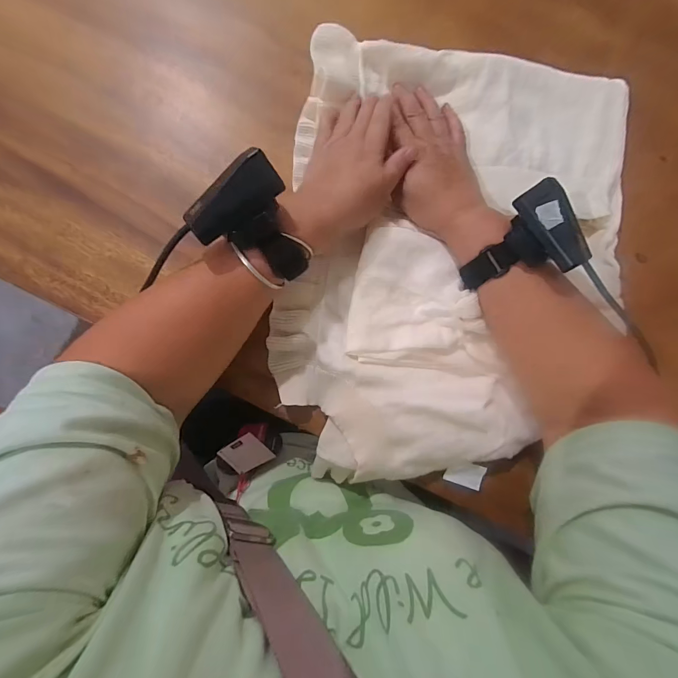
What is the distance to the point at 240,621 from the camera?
0.613 ft

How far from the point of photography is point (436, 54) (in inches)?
13.68

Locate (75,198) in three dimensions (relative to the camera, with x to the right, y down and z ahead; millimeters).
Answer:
(-241, -129, 329)

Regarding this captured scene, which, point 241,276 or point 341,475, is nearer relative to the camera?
point 241,276

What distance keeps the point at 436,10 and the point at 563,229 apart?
308 millimetres

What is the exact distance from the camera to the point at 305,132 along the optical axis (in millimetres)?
353

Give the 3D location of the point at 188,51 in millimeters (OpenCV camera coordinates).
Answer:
(-148, -284, 354)

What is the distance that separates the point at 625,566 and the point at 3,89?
0.589 metres

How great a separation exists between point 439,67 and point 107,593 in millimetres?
472

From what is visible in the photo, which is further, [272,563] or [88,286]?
[88,286]

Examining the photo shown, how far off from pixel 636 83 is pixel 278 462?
0.562 meters

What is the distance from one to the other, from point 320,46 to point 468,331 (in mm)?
300

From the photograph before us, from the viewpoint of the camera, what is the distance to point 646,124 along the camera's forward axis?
1.276ft

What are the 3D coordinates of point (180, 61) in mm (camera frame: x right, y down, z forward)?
(-156, -273, 352)

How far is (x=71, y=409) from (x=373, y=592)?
0.670 ft

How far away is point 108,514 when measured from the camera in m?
0.173

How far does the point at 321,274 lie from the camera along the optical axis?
13.29 inches

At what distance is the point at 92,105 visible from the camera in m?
0.335

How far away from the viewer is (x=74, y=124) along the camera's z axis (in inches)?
13.01

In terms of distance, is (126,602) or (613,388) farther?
(613,388)

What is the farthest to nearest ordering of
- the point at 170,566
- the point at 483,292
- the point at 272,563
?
the point at 483,292, the point at 272,563, the point at 170,566

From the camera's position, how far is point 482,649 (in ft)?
0.606

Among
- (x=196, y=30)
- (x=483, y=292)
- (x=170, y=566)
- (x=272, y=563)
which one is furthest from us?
(x=196, y=30)
